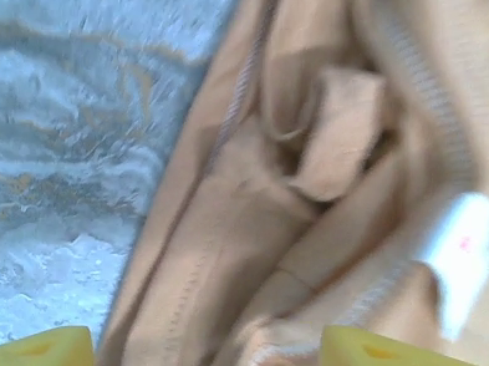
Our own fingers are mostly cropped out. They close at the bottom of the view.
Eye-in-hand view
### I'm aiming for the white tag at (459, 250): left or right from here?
right

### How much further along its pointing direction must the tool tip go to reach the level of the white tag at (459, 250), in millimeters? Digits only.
35

